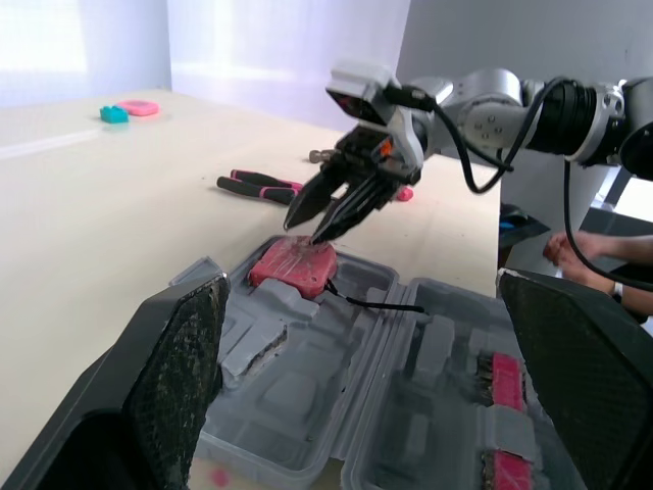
Which object lies further away from the lens, the spot at (546, 295) or the spot at (414, 474)?
The spot at (414, 474)
need distance the spot at (505, 274) to the spot at (248, 335)
(in centimetres)
16.3 cm
what is distance between the spot at (546, 295) and the spot at (414, 474)
(in centimetres)
13.5 cm
Which is nearer to us in this shot, the spot at (244, 408) or the spot at (505, 274)?
The spot at (505, 274)
Which is farther out, the spot at (248, 335) or the spot at (272, 471)?
The spot at (248, 335)
